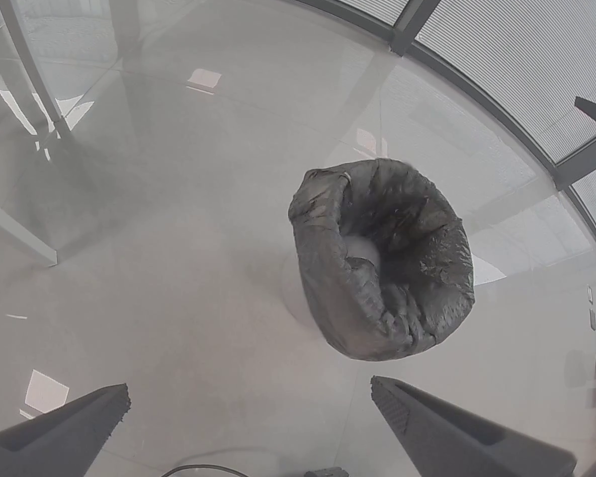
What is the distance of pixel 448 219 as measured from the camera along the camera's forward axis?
35.0 cm

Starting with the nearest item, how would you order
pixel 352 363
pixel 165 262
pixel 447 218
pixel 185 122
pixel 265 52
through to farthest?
pixel 447 218, pixel 165 262, pixel 352 363, pixel 185 122, pixel 265 52

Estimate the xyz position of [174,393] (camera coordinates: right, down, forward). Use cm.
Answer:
(-18.9, 24.9, 33.9)

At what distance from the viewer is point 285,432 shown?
379 mm

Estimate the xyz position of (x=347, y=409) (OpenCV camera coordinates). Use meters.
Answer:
(0.105, 0.318, 0.434)

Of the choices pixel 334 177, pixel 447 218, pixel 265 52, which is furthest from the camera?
pixel 265 52

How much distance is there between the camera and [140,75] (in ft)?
1.786

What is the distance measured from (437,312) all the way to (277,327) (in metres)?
0.266

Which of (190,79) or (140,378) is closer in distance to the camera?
(140,378)

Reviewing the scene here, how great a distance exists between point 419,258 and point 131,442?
0.526 meters

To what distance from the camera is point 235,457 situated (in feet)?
1.096

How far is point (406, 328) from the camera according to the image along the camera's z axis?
0.809ft

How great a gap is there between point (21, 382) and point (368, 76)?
4.200ft

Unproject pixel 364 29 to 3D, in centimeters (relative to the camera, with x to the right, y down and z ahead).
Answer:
(36.6, -101.5, 109.3)

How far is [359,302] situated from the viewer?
0.247 m

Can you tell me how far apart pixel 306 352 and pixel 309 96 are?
666 millimetres

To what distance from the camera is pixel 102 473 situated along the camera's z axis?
23.8 centimetres

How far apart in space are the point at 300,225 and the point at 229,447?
374 mm

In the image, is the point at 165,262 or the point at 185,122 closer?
the point at 165,262

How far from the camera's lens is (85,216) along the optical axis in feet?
1.248

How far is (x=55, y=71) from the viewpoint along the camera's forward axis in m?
0.459

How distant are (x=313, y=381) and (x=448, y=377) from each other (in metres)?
0.366

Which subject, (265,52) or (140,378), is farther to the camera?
(265,52)
